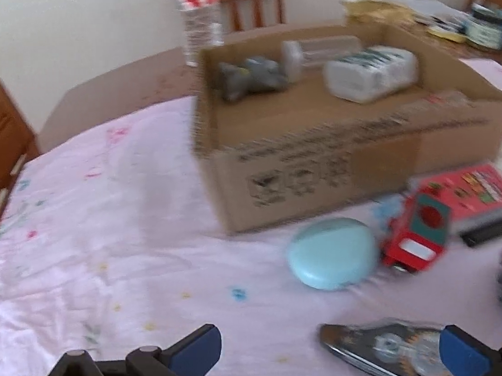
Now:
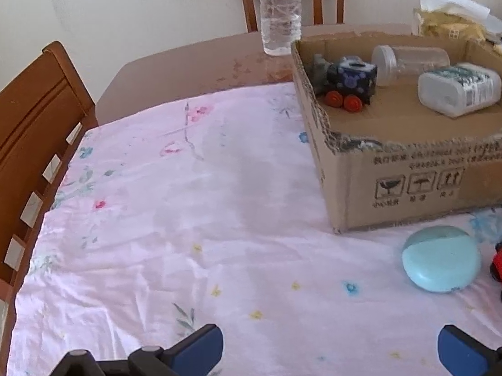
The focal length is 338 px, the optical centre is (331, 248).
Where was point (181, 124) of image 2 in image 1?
[103, 147]
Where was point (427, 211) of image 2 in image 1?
[320, 205]
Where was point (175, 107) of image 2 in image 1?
[100, 131]
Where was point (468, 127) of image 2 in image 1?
[378, 111]
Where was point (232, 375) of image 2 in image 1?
out of view
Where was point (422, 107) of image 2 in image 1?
[331, 97]
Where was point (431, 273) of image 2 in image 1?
[320, 270]
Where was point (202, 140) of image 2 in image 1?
[118, 160]
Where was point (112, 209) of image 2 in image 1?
[41, 237]
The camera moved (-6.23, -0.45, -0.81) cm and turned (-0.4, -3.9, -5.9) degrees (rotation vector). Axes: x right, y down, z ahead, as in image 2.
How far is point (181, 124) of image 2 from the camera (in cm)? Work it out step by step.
Same point in image 1: (103, 147)
Lens distortion: too large to triangulate
Estimated depth ≈ 34.7 cm
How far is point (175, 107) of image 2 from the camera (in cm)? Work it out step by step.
Same point in image 1: (100, 131)
Lens distortion: too large to triangulate
Estimated depth ≈ 37.1 cm
